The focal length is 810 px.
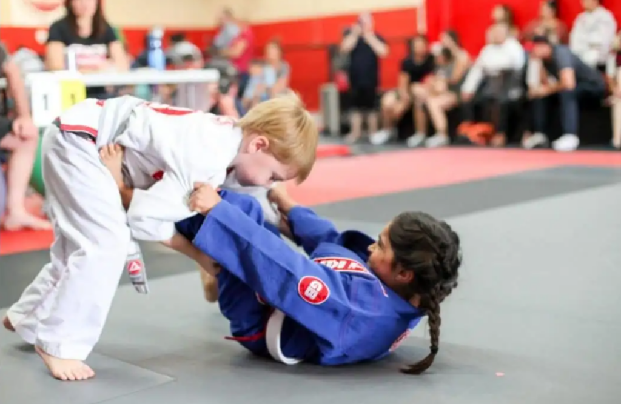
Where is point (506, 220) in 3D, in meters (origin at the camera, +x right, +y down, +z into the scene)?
(1.05, 0.10, 4.32)

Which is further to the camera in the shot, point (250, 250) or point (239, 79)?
point (239, 79)

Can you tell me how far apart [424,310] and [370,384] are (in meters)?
0.25

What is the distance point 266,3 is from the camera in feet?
48.9

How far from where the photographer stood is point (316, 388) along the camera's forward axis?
198 centimetres

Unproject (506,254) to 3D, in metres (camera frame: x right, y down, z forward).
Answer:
(0.84, 0.23, 3.46)

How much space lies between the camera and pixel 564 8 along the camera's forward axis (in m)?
10.5

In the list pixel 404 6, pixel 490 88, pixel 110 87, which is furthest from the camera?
pixel 404 6

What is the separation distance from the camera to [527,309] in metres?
2.62

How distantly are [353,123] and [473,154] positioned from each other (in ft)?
10.3

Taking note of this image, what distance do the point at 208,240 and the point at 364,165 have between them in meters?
5.95

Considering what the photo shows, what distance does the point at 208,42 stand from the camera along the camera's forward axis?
50.2 feet

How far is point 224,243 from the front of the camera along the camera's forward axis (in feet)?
6.86

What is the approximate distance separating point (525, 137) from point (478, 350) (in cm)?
774

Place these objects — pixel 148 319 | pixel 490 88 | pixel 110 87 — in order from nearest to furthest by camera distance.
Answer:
pixel 148 319 → pixel 110 87 → pixel 490 88

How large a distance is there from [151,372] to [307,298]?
0.47 meters

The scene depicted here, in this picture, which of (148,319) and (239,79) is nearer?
(148,319)

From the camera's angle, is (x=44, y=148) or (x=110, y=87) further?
(x=110, y=87)

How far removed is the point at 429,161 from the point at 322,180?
6.14ft

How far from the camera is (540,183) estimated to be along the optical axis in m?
5.94

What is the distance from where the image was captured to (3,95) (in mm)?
5008

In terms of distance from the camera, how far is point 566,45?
9.31 metres

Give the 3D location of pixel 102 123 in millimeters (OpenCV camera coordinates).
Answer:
(-577, -219, 2238)
